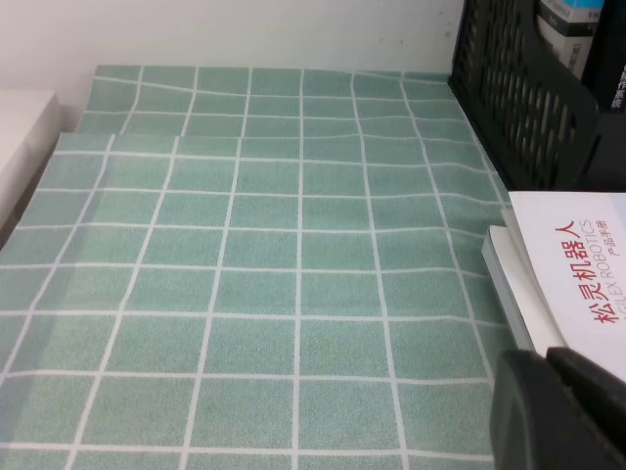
Is point [213, 148] at less than 20 centimeters from the camera?
nope
hey which is further back, point [467, 68] or point [213, 354]
point [467, 68]
How far from point [269, 181] is point [266, 310]?
around 10.9 centimeters
Is point [269, 181] in excess of 81 centimeters from the lens?
nope
